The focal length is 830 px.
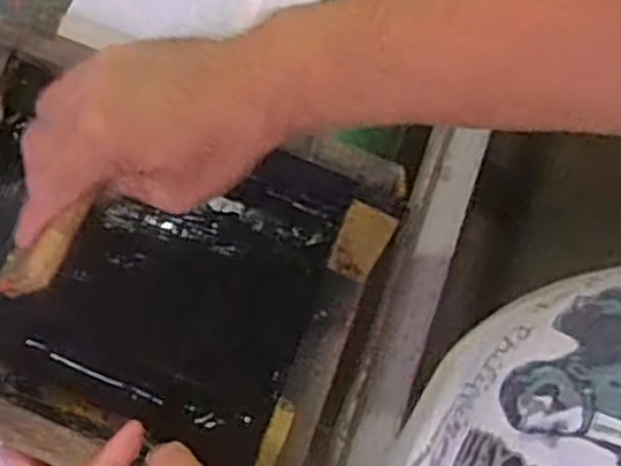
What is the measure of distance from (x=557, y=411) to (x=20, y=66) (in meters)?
0.387

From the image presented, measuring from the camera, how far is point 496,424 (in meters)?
0.387

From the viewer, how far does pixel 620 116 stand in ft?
1.365

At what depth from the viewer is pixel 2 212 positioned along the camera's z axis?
53.0cm

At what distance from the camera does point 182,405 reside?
0.507 m

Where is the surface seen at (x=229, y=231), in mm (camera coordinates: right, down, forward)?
(-55, 0, 551)

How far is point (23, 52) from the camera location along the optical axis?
1.720 feet

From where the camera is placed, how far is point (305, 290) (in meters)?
0.547

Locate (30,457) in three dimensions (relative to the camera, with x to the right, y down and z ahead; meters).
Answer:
(-0.155, 0.124, 0.441)

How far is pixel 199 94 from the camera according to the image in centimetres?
40.8

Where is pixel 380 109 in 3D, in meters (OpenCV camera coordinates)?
(0.032, -0.059, 0.409)

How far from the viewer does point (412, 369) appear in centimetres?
54.2

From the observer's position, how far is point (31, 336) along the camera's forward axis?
50.7cm

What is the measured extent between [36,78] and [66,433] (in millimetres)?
249
